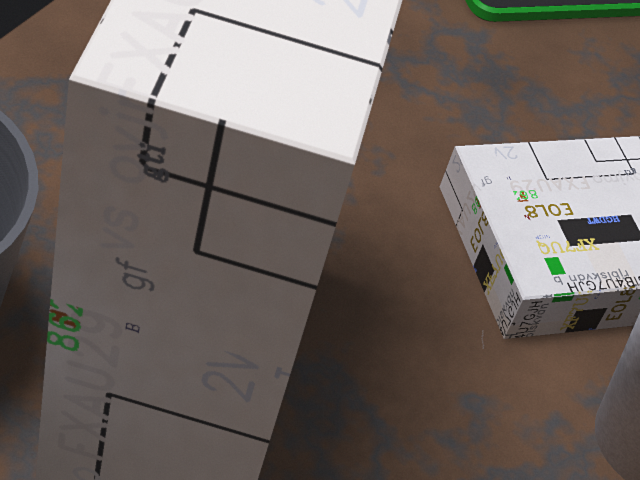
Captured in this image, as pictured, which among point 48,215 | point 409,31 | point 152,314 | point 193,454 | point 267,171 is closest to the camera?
point 267,171

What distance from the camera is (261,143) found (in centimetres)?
27.4

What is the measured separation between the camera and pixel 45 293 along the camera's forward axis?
1.632 feet

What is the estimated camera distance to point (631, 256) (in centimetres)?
53.2

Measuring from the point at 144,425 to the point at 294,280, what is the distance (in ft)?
0.248

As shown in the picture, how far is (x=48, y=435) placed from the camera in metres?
0.366

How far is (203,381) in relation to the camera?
334mm

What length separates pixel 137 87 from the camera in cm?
27.4

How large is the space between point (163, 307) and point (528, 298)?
222 millimetres

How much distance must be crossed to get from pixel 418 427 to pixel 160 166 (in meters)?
0.232

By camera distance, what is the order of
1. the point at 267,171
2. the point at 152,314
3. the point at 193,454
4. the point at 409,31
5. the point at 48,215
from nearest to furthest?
the point at 267,171 < the point at 152,314 < the point at 193,454 < the point at 48,215 < the point at 409,31

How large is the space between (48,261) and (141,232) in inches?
8.50

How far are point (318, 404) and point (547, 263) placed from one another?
0.342ft

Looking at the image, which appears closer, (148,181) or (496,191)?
(148,181)

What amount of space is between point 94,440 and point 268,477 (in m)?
0.114

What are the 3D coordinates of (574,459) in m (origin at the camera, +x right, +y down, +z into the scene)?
(0.091, 0.079, 0.495)

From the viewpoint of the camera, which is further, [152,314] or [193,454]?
[193,454]

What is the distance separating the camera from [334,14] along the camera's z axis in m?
0.301

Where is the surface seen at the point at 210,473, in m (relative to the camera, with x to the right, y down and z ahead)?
(-0.029, 0.061, 0.362)

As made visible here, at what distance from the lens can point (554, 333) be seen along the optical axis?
20.92 inches

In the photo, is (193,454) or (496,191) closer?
(193,454)

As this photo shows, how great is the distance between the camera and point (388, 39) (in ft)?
0.983

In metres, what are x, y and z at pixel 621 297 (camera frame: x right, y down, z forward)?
(0.114, 0.022, 0.524)
